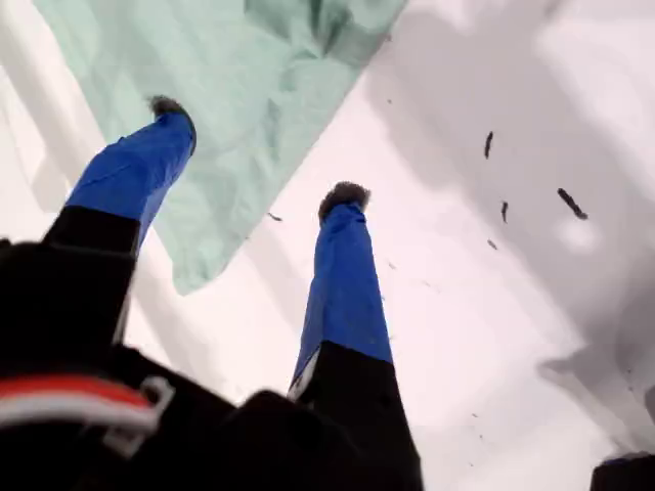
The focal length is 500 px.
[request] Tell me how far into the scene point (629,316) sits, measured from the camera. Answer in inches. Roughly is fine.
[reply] 8 in.
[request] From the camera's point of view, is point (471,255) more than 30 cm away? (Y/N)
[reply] N.
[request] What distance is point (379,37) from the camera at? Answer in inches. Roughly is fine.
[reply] 9 in.
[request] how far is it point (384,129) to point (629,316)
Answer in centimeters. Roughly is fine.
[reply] 14 cm.
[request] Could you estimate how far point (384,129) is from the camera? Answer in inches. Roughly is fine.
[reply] 10 in.
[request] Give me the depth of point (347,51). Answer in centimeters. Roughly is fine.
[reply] 25 cm.
